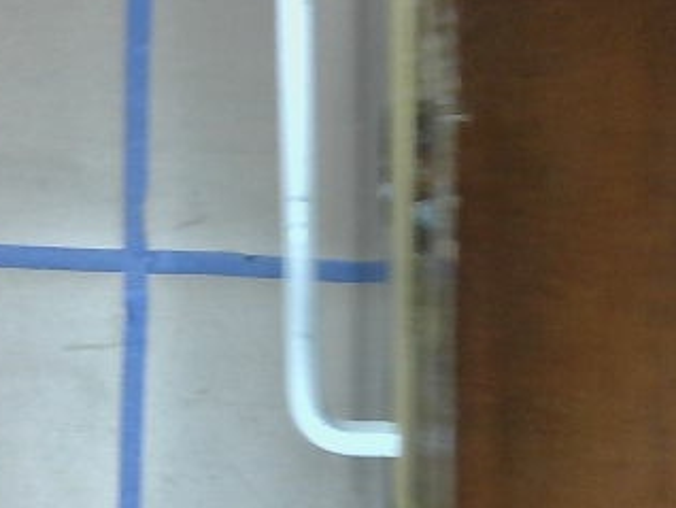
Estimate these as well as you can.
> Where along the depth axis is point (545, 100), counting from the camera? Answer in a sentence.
The camera sees point (545, 100) at a depth of 23.4 cm.
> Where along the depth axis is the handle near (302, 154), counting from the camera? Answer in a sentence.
The camera sees the handle near (302, 154) at a depth of 37.0 cm.
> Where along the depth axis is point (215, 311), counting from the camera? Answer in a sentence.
The camera sees point (215, 311) at a depth of 37.5 cm.
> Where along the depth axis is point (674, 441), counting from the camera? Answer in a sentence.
The camera sees point (674, 441) at a depth of 24.5 cm.
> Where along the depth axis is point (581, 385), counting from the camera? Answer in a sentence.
The camera sees point (581, 385) at a depth of 24.1 cm.
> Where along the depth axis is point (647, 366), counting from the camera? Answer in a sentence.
The camera sees point (647, 366) at a depth of 24.2 cm.
